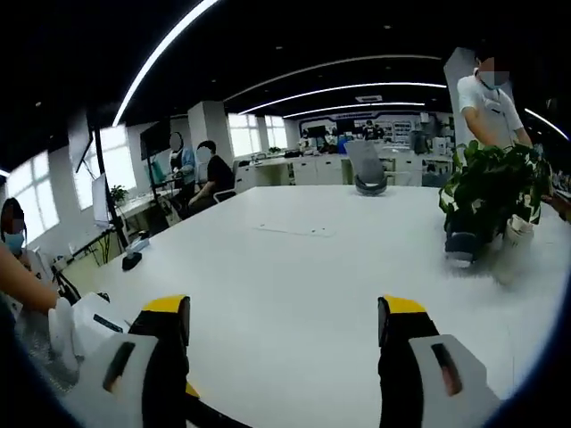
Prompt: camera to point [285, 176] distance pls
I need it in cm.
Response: 354.4 cm

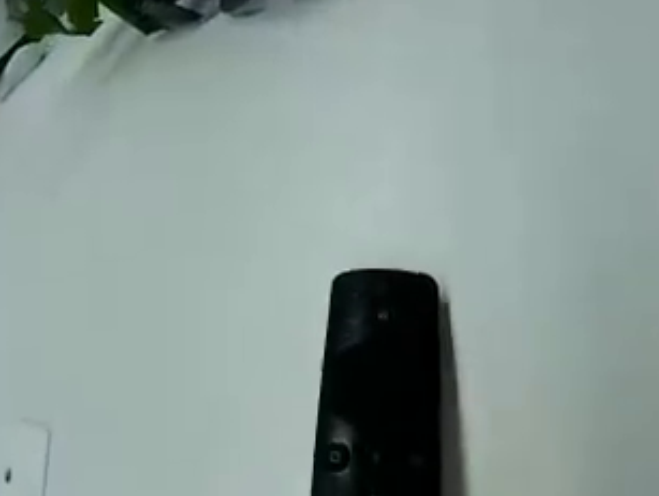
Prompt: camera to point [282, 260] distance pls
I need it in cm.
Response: 19.7 cm

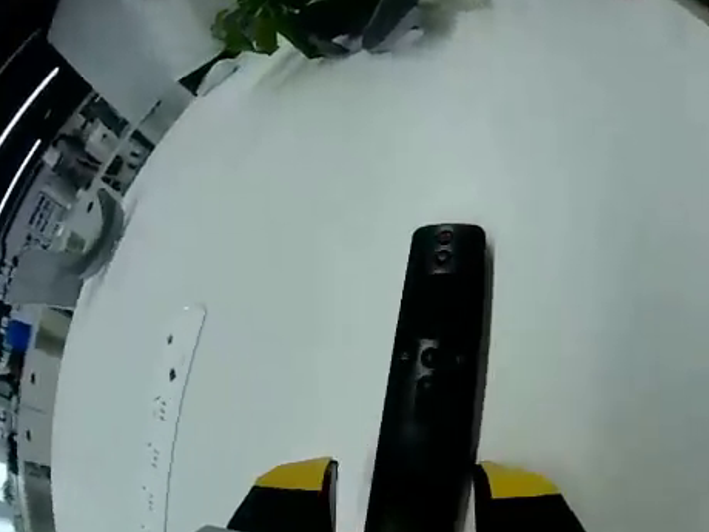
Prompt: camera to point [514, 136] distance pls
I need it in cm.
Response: 18.7 cm

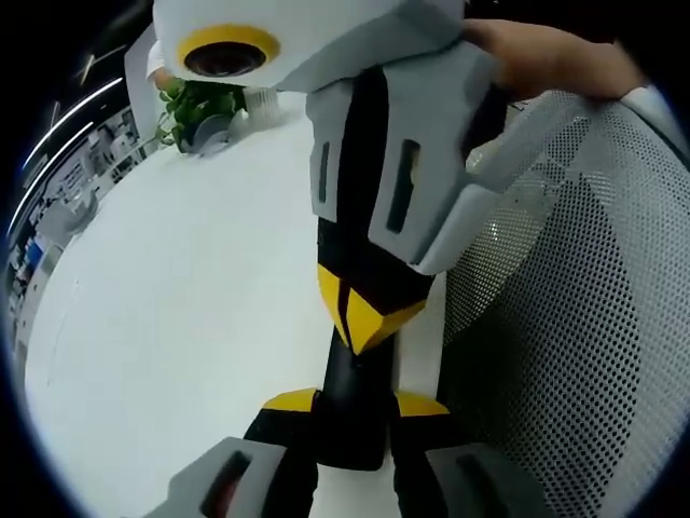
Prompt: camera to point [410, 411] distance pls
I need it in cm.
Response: 8.2 cm

